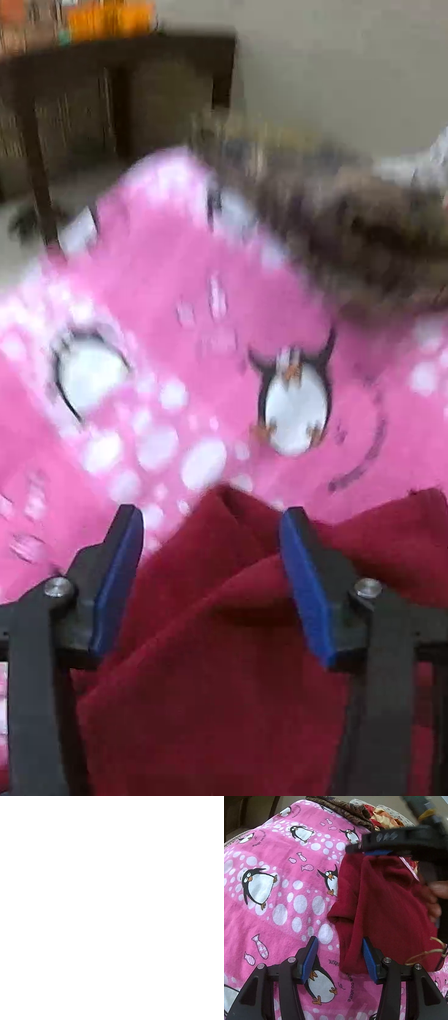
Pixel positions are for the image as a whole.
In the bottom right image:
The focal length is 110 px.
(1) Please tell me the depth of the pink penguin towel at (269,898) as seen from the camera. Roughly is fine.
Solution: Approximately 11 cm
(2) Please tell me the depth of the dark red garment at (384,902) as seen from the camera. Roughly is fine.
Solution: Approximately 15 cm
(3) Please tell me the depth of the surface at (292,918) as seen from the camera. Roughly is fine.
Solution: Approximately 11 cm
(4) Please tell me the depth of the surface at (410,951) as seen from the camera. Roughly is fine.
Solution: Approximately 14 cm
